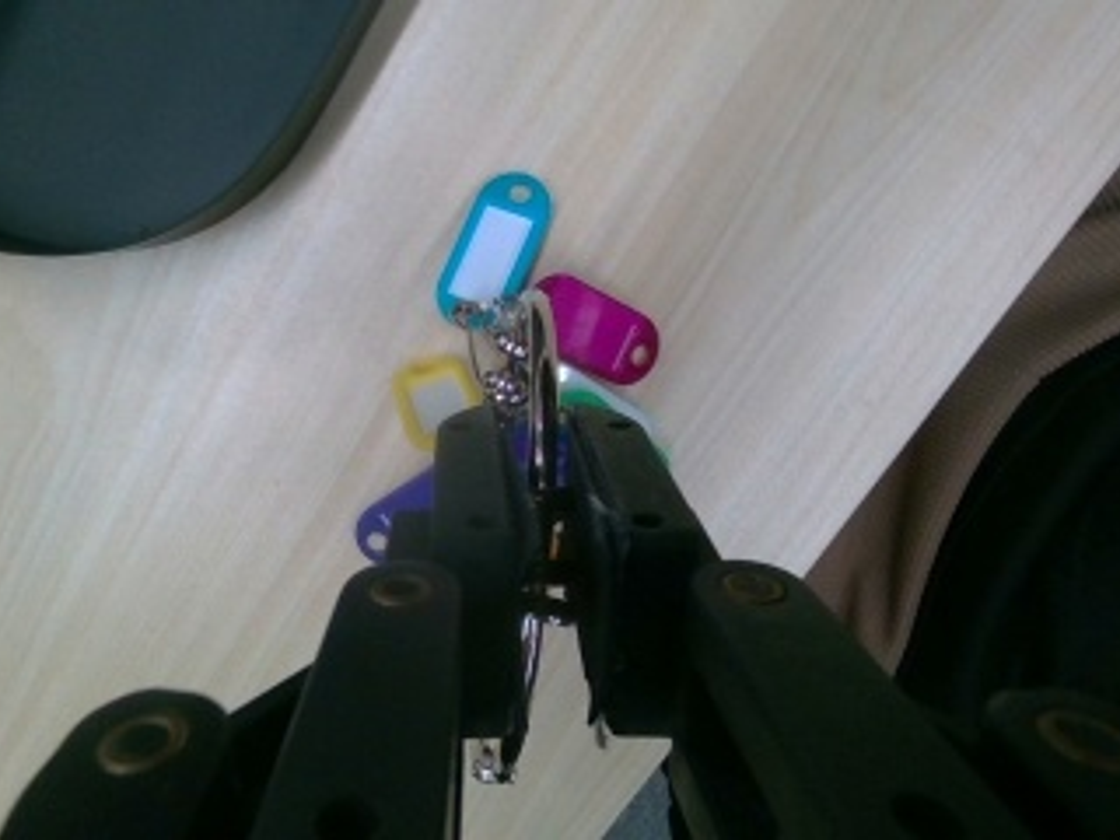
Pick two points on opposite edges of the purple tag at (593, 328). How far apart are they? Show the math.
Physical span ≈ 2.1 cm
Endpoints: (575, 365), (608, 300)
Apparent span = √((608 - 575)² + (365 - 300)²) = 73 px
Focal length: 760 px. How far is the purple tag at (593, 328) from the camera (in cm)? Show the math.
Distance = focal length · physical span / apparent span = 760 · 2.1 / 73 = 21.9 cm
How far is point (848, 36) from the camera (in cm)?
21.0
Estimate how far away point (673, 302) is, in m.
0.227
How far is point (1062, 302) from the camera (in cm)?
27.9
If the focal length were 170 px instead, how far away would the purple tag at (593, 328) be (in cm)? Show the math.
Distance = focal length · physical span / apparent span = 170 · 2.1 / 73 = 4.9 cm
